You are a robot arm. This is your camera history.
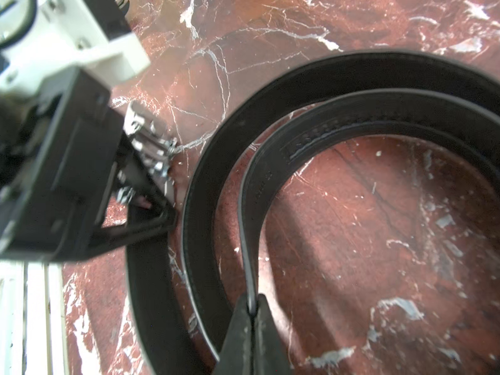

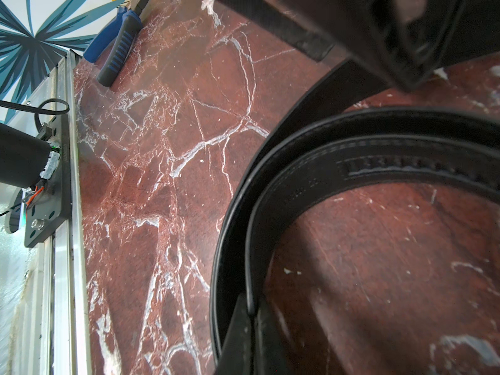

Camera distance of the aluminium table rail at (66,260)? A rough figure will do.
220 mm
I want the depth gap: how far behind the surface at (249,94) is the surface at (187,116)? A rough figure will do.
28 mm
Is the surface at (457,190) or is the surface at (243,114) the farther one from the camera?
the surface at (243,114)
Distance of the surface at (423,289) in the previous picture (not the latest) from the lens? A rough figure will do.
98 mm
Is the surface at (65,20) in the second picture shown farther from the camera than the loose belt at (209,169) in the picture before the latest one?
yes
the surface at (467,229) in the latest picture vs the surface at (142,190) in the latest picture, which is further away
the surface at (142,190) in the latest picture
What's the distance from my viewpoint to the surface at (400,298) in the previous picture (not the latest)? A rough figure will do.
100 mm
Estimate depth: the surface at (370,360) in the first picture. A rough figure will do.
98 mm
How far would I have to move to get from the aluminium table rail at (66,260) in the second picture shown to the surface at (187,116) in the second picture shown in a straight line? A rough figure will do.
189 mm
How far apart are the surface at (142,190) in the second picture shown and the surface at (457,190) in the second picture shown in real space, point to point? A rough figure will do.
219 mm
